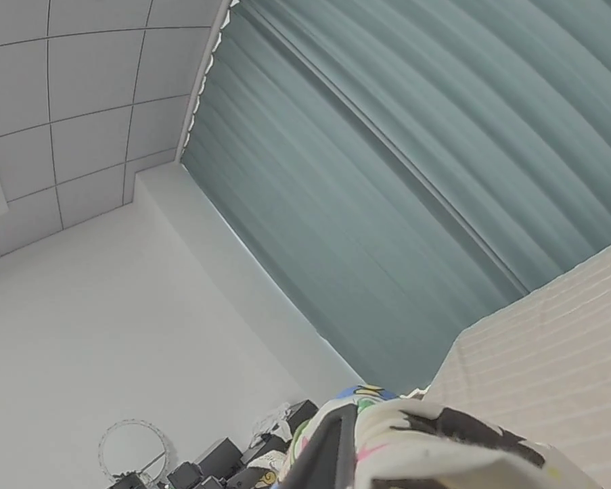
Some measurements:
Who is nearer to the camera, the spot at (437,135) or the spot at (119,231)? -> the spot at (437,135)
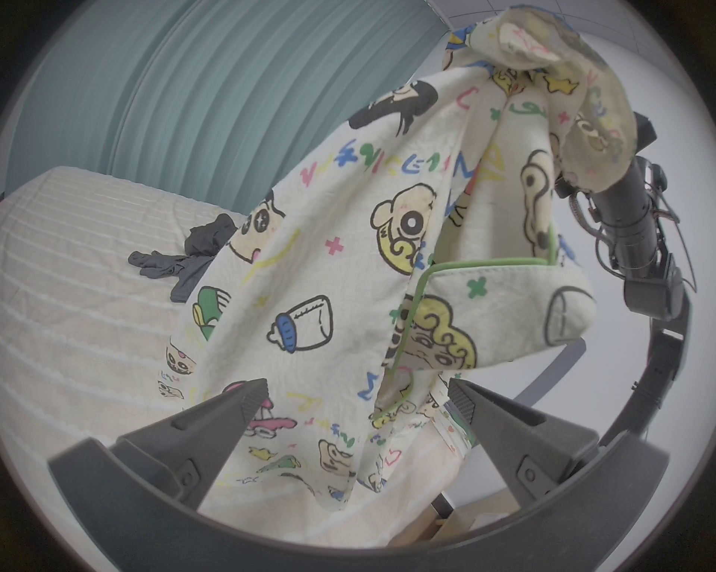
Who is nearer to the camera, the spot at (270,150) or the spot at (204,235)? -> the spot at (204,235)
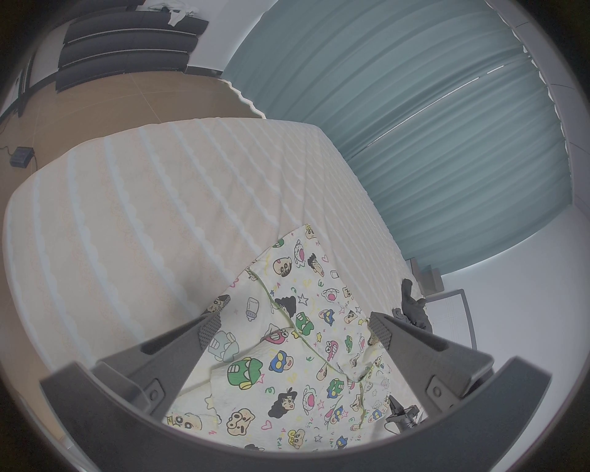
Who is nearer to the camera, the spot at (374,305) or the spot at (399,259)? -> the spot at (374,305)
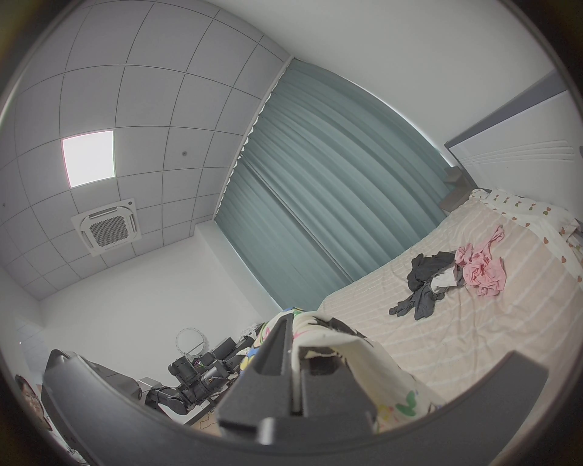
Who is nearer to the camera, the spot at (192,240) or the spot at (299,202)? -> the spot at (299,202)
